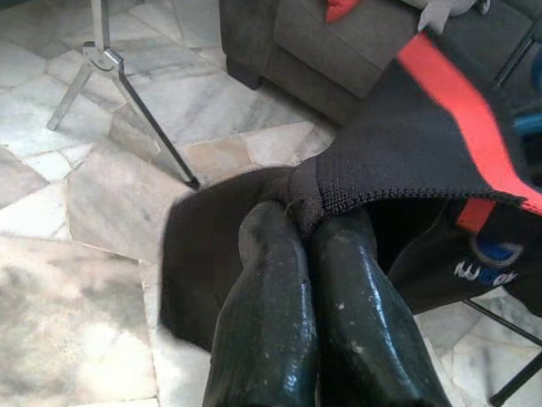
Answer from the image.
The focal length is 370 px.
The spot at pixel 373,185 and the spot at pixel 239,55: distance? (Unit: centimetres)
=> 115.0 cm
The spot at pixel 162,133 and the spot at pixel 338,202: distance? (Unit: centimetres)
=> 82.4 cm
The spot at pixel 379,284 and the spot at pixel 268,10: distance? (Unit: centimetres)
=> 106.8 cm
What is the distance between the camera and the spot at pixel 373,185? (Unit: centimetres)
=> 8.2 cm
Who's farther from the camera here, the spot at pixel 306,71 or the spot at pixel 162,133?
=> the spot at pixel 306,71
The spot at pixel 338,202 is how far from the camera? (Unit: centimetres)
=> 7.8 cm
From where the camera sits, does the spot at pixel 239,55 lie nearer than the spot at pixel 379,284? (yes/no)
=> no
